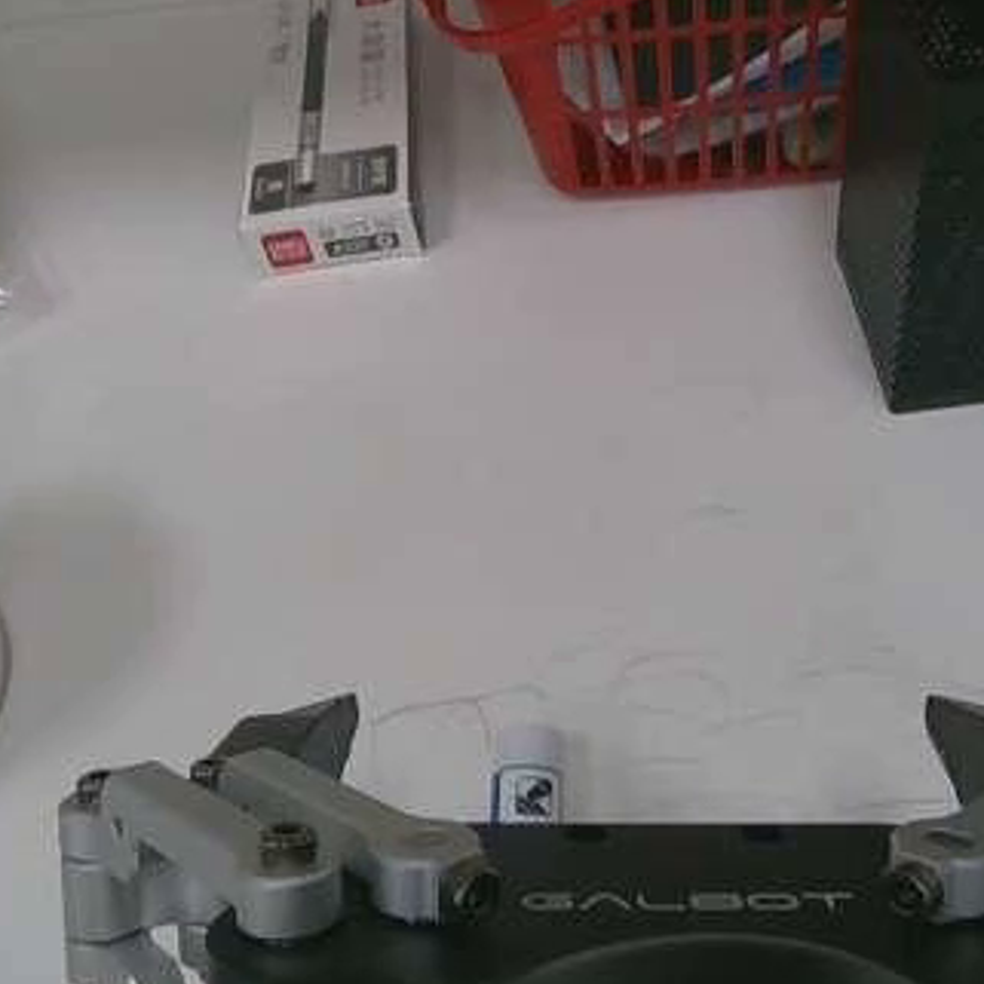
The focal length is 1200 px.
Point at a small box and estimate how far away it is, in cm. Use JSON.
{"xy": [332, 188], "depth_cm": 39.4}
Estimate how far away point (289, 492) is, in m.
0.345
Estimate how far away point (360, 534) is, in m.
0.333
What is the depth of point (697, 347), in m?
0.365
